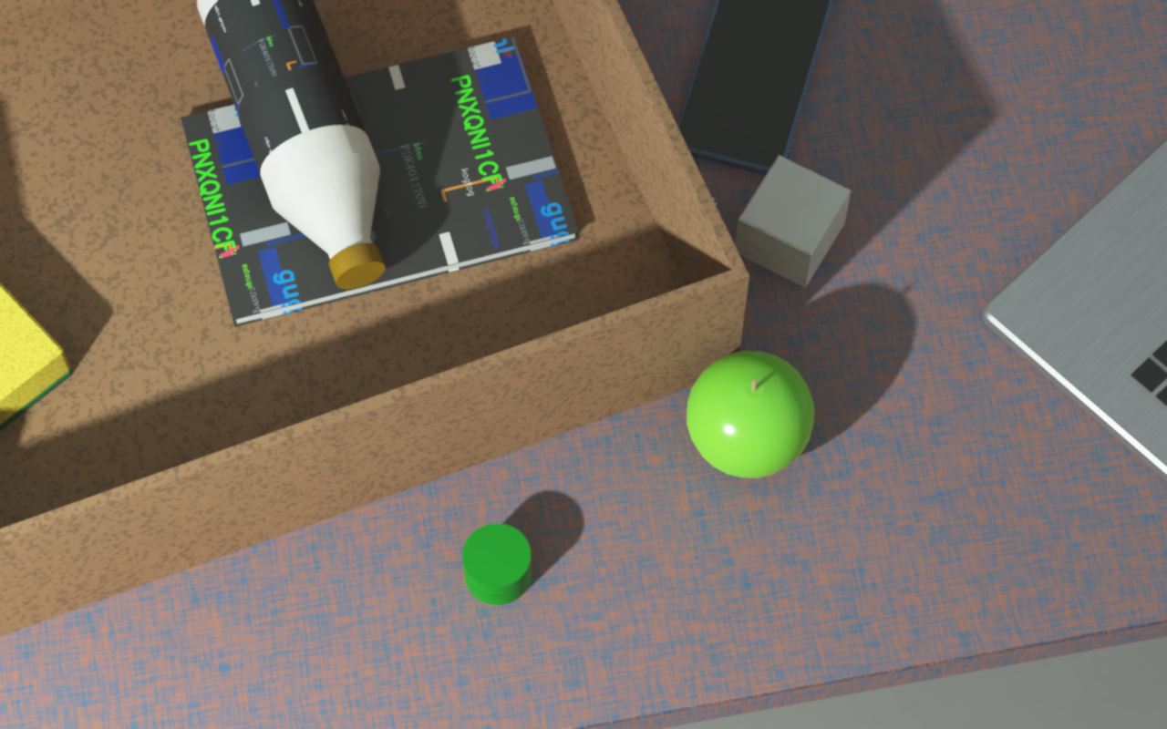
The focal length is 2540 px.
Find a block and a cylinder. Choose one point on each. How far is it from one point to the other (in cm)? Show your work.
Block: at (791, 220), depth ~ 148.6 cm
Cylinder: at (497, 564), depth ~ 140.7 cm
Difference in the image plane ~ 25.9 cm
Depth difference = 148.6 - 140.7 = 7.9 cm
Straight-line distance = sqrt(difference in the image plane**2 + depth difference**2) = sqrt(25.9**2 + 7.9**2) = 27.1 cm
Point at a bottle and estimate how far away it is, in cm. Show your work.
Position in the image: (301, 126)
Opposite edges: (252, 154), (359, 113)
Apparent span = sqrt((359 - 252)**2 + (154 - 113)**2) = 115 px
Physical span ~ 6.7 cm
Distance = focal length * physical span / apparent span = 2540 * 6.7 / 115 = 148.0 cm
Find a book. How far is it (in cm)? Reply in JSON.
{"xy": [431, 186], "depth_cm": 153.0}
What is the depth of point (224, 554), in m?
1.44
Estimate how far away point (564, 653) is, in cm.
141.5
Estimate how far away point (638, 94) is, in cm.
145.7
